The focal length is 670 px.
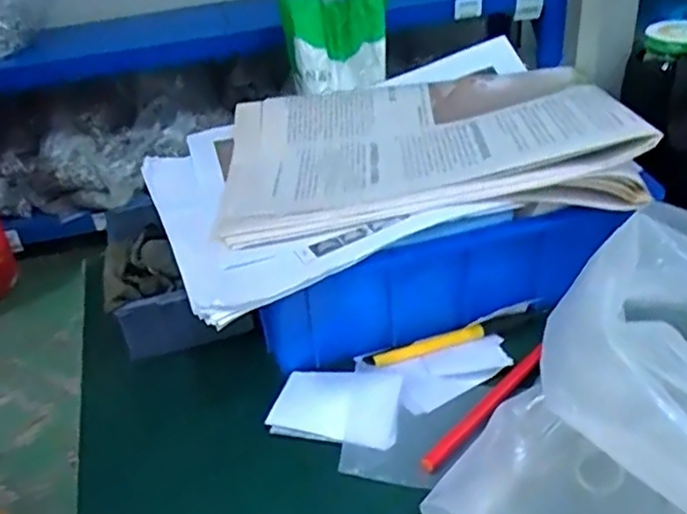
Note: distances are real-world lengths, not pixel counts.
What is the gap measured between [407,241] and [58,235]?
7.024ft

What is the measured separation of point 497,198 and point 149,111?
2011 millimetres

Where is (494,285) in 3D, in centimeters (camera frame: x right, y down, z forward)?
(10.3, 1.9, 45.5)

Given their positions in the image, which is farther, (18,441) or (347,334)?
(18,441)

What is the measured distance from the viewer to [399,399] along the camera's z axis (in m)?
0.426

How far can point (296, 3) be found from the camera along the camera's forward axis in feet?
5.119

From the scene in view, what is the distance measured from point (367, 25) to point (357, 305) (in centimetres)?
132.0

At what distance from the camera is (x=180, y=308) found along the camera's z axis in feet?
1.536

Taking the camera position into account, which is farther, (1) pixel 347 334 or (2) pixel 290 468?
(1) pixel 347 334

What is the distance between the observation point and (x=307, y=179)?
0.473 meters

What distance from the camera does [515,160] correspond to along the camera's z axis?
0.419m

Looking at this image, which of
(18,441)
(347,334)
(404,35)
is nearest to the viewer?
(347,334)

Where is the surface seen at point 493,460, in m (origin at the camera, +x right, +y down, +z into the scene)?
(0.073, 0.098, 0.323)

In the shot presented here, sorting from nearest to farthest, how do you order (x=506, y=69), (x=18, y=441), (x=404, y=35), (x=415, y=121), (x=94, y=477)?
1. (x=94, y=477)
2. (x=415, y=121)
3. (x=506, y=69)
4. (x=18, y=441)
5. (x=404, y=35)

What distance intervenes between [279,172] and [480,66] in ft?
0.696

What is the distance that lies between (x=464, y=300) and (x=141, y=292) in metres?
0.222

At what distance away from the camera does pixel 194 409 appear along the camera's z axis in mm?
441

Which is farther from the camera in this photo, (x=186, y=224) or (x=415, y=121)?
(x=415, y=121)

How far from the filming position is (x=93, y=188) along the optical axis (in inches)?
89.09

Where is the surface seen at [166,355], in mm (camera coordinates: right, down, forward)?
(-127, 71, 482)

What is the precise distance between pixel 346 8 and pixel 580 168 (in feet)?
4.263

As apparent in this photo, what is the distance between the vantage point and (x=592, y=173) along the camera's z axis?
41.1cm

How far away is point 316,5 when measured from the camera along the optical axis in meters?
1.559
